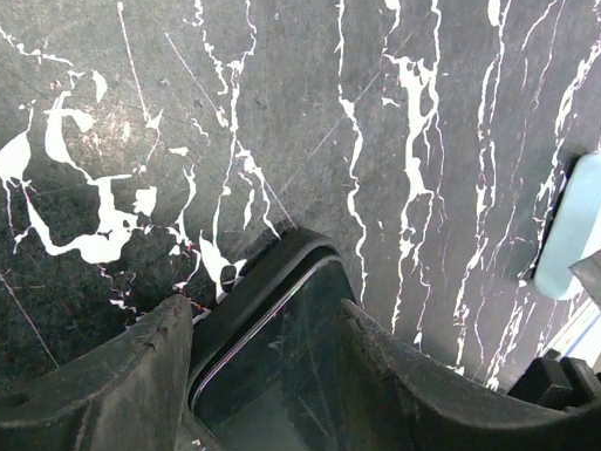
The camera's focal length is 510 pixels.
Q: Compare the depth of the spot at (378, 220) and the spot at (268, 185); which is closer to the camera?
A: the spot at (268, 185)
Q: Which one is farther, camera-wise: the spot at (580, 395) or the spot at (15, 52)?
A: the spot at (580, 395)
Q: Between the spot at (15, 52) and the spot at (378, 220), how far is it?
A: ~14.5 cm
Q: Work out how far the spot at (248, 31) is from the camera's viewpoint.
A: ~13.2 cm
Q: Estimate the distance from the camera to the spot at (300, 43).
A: ~14.6 cm
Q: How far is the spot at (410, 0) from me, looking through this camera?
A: ~17.5 cm
